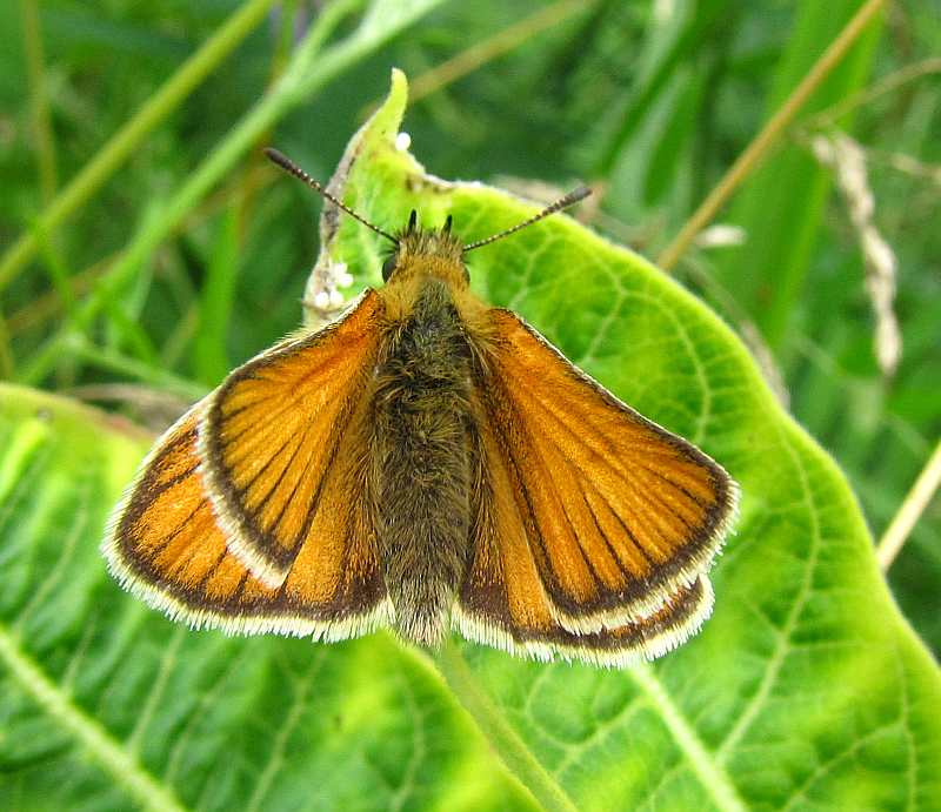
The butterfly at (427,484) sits 2.6 in from the camera.
